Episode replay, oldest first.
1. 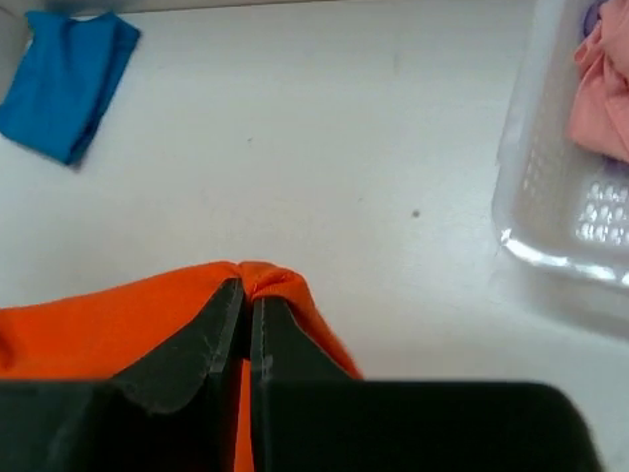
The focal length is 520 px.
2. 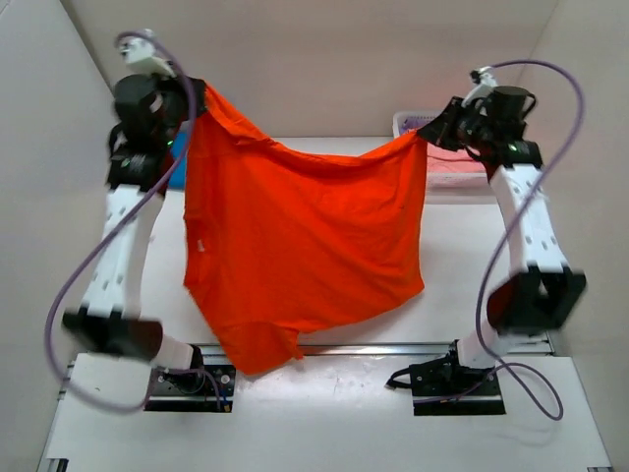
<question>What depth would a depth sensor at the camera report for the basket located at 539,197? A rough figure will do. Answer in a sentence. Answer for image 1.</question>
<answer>From the lens, the basket located at 539,197 is about 379 mm away.</answer>
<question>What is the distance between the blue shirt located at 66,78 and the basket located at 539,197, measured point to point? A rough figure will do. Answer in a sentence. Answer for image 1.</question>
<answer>Between the blue shirt located at 66,78 and the basket located at 539,197, the distance is 639 mm.</answer>
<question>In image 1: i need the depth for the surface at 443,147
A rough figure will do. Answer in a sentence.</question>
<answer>From the lens, the surface at 443,147 is about 481 mm away.</answer>
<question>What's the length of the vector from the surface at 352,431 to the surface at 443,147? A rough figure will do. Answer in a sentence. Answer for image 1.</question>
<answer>Measured in 3D, the distance from the surface at 352,431 to the surface at 443,147 is 472 mm.</answer>
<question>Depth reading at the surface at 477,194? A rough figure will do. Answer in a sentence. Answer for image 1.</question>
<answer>From where the picture was taken, the surface at 477,194 is about 457 mm away.</answer>
